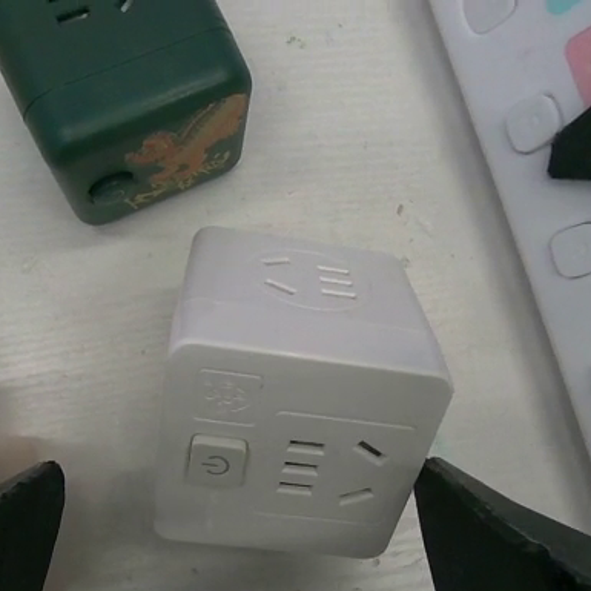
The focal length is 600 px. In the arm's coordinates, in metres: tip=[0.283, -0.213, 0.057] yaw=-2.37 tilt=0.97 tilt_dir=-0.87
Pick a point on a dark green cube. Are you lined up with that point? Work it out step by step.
Dark green cube: pixel (118, 92)
Where the gripper would land if lowered straight down: (240, 472)
Offset right in the picture: about -0.030 m
Offset up in the picture: about 0.089 m
Picture right, in the arm's axes = (cos(yaw), sin(yaw)) = (cos(-2.37), sin(-2.37)) = (-0.717, -0.697)
Picture up, in the arm's axes = (-sin(yaw), cos(yaw)) = (0.697, -0.717)
Move = offset right * picture right + offset up * picture up = -0.030 * (-0.717, -0.697) + 0.089 * (0.697, -0.717) = (0.084, -0.043) m
New position = tip + move = (0.283, -0.213) + (0.084, -0.043) = (0.367, -0.256) m
Length of the move = sqrt(0.084^2 + (-0.043)^2) = 0.094 m
Lined up (within 0.02 m)? 0.094 >= 0.02, so no
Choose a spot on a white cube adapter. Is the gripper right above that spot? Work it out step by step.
White cube adapter: pixel (303, 399)
Where the gripper would land if lowered straight down: (240, 472)
Offset right in the picture: about 0.011 m
Offset up in the picture: about 0.016 m
Picture right, in the arm's axes = (cos(yaw), sin(yaw)) = (cos(-2.37), sin(-2.37)) = (-0.717, -0.697)
Picture up, in the arm's axes = (-sin(yaw), cos(yaw)) = (0.697, -0.717)
Move = offset right * picture right + offset up * picture up = 0.011 * (-0.717, -0.697) + 0.016 * (0.697, -0.717) = (0.003, -0.019) m
New position = tip + move = (0.283, -0.213) + (0.003, -0.019) = (0.286, -0.232) m
Length of the move = sqrt(0.003^2 + (-0.019)^2) = 0.019 m
Lined up (within 0.02 m)? 0.019 < 0.02, so yes
